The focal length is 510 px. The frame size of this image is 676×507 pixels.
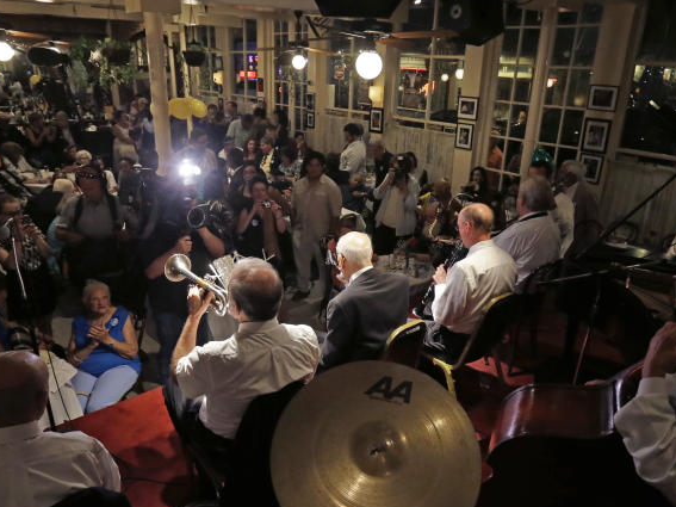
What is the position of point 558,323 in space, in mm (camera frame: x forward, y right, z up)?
(4922, 2195, -702)

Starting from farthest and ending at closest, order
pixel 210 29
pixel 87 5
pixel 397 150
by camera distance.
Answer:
pixel 210 29
pixel 87 5
pixel 397 150

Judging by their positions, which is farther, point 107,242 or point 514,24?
point 514,24

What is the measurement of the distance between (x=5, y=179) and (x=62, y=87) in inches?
381

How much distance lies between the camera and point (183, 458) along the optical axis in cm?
312

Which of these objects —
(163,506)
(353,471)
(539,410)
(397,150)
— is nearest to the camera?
(353,471)

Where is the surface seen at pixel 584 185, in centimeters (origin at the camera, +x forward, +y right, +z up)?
(533, 263, 72)

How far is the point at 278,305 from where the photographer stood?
237 cm

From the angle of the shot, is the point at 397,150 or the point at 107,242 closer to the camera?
the point at 107,242

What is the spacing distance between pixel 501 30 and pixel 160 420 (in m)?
4.99

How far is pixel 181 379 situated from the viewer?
231 cm

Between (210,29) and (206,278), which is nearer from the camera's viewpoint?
(206,278)

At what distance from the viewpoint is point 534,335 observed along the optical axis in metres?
4.22

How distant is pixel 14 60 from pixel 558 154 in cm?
2168

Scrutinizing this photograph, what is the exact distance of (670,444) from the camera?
1587mm

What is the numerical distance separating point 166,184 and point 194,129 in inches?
282

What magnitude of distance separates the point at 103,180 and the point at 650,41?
7142mm

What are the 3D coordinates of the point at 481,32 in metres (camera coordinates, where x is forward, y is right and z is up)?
(5.21, 1.46, 2.23)

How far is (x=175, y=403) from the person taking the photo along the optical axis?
8.78ft

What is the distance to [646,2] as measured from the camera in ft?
22.5

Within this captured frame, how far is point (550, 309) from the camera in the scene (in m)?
5.21

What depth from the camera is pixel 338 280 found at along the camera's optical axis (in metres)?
3.77

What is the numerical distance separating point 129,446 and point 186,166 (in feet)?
11.0
